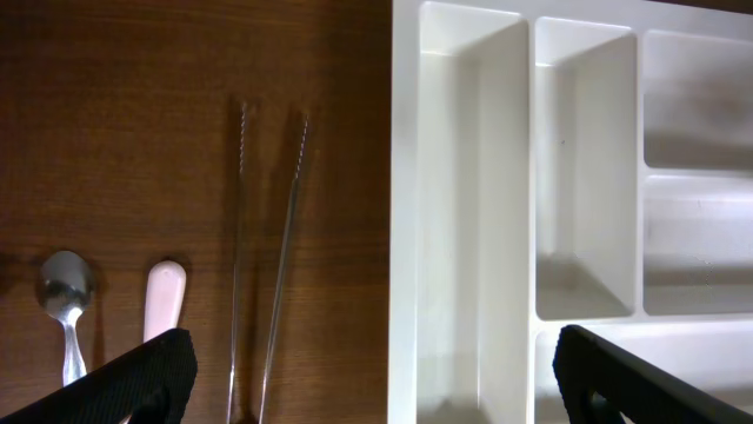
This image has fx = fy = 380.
The distance from the camera to the thin metal utensil located at (301,152) is twenty-six centimetres.
The distance from the camera to the spoon located at (66,286) is twenty-three centimetres.
The lateral offset of the spoon located at (66,286) from the gripper fingertips is nineteen centimetres to the left.
In the photo, the thin metal utensil located at (301,152) is found to the left of the gripper.
